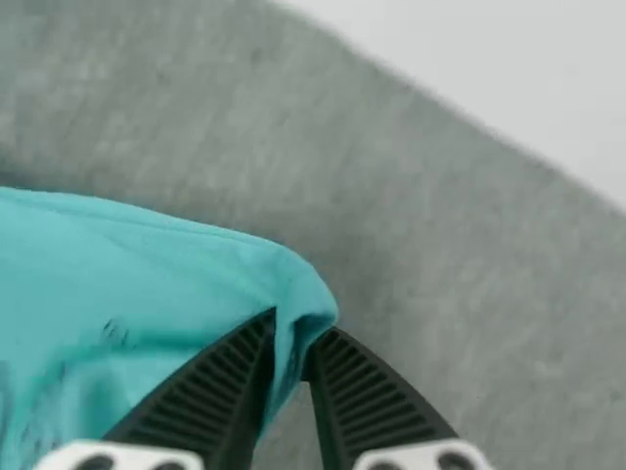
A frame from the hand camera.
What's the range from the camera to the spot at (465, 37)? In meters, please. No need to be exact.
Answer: 0.29 m.
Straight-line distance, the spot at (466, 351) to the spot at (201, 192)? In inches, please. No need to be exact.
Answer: 7 in.
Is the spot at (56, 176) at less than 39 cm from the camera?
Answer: Yep.
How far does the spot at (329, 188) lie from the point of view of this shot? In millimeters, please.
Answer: 260 mm.
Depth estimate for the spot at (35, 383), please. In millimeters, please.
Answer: 156 mm.
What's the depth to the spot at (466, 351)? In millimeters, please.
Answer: 272 mm.
